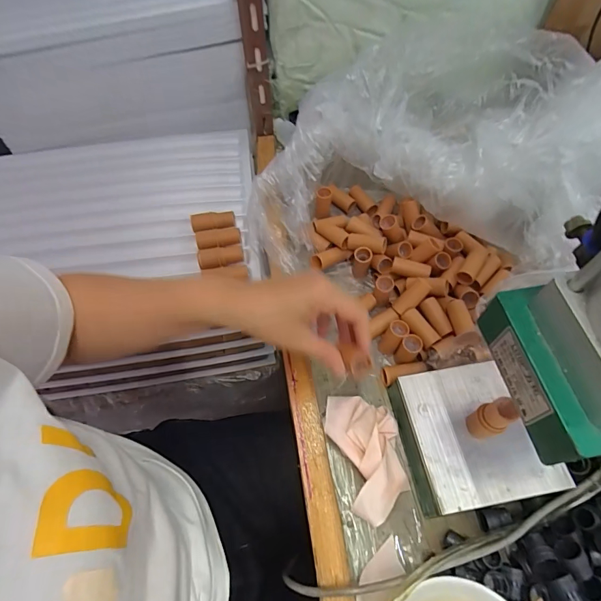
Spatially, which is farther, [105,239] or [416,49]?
[105,239]

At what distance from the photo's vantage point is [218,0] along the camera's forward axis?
0.556m

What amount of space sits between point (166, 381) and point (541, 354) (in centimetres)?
57.9

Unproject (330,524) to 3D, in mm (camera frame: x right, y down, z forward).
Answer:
(26, 200, 342)

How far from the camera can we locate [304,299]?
326 mm

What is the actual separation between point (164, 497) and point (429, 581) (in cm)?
23.3

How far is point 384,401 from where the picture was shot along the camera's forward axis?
1.377 ft

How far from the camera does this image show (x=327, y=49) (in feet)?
1.872

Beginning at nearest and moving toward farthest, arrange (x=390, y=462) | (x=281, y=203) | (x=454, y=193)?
1. (x=390, y=462)
2. (x=454, y=193)
3. (x=281, y=203)

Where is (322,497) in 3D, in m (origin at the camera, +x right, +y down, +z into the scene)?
(0.021, 0.181, 0.351)

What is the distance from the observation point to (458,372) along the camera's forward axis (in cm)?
38.2

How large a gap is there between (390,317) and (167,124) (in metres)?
0.526

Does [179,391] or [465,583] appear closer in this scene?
[465,583]

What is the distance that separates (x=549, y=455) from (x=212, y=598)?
0.294m

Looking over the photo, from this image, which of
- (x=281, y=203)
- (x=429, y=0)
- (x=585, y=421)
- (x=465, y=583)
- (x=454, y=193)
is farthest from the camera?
(x=429, y=0)

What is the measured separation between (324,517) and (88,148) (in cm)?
64.4

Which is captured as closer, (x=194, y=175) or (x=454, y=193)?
(x=454, y=193)

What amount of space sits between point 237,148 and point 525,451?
0.543 metres

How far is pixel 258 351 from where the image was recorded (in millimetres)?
621

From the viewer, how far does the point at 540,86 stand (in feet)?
1.458

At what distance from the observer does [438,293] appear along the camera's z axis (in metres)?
0.442

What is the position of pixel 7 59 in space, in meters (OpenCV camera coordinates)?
(-0.410, -0.337, 0.538)

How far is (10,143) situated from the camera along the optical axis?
0.622 metres
